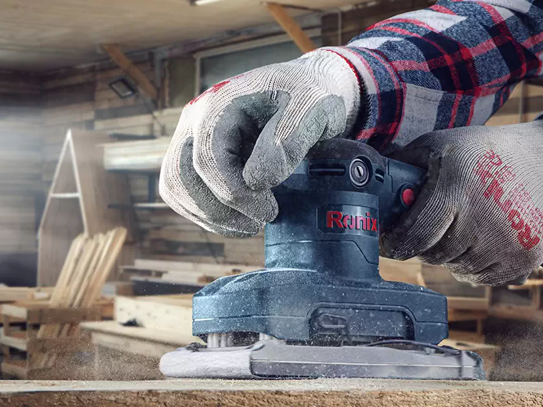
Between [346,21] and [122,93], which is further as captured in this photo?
[122,93]

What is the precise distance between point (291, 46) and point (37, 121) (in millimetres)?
3468

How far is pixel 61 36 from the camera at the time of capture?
17.3 ft

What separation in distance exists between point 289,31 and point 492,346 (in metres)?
2.28

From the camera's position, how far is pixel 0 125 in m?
7.29

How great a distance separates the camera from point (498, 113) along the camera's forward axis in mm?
3780

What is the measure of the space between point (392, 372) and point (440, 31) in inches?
19.9

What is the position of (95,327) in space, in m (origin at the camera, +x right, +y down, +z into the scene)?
(-0.80, 0.56, 3.29)

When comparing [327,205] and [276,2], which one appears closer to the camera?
[327,205]

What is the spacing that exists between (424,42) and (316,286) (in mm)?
410

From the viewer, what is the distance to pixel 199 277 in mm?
4228

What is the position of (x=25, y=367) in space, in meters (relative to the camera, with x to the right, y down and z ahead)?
(-1.13, 0.75, 3.33)

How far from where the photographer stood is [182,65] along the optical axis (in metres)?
5.45

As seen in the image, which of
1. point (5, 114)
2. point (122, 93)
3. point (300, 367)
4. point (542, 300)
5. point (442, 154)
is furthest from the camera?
point (5, 114)

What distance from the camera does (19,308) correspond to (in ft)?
12.0

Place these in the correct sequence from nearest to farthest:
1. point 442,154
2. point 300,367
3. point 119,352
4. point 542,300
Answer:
point 300,367 < point 442,154 < point 119,352 < point 542,300

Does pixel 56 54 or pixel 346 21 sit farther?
pixel 56 54

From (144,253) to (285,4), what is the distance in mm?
2566

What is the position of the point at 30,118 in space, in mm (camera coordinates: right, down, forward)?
(-2365, -835, 7144)

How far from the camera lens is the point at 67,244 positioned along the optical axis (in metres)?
6.04

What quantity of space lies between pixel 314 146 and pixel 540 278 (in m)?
3.09

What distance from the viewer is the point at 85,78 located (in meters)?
6.41

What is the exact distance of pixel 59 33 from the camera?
5.16 m
